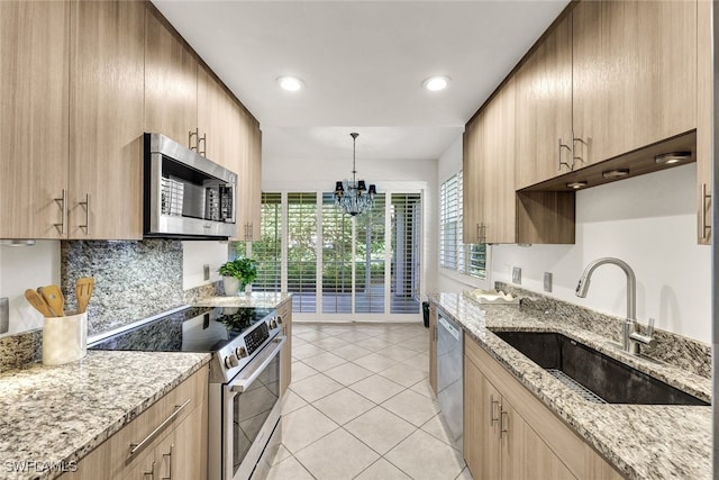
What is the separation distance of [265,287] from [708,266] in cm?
491

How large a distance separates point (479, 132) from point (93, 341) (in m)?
2.73

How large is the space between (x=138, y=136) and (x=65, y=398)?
103 centimetres

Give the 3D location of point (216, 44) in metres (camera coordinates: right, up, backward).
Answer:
(-0.78, 1.06, -1.73)

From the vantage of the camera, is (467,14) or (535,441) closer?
(535,441)

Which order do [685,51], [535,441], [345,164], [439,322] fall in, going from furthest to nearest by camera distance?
1. [345,164]
2. [439,322]
3. [535,441]
4. [685,51]

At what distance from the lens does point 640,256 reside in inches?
56.1

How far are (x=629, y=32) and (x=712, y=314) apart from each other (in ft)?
3.87

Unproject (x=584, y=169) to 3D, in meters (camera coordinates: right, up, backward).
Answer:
(0.95, 0.30, -1.34)

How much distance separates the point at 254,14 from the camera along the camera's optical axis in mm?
1485

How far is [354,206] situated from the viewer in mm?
4324

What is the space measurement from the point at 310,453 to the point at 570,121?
2.36 meters

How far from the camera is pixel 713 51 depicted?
368 millimetres

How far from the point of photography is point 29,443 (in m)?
0.73

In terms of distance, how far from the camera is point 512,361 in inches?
51.1

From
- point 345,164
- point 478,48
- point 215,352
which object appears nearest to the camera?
point 215,352

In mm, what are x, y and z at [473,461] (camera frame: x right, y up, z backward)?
(625, -1213, -1745)

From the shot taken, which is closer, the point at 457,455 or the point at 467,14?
the point at 467,14

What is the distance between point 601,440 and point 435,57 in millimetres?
1832

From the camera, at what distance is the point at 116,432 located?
2.83 ft

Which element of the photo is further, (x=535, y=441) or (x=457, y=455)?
(x=457, y=455)

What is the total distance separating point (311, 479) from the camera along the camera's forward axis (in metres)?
1.84

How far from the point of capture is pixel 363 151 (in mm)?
4723
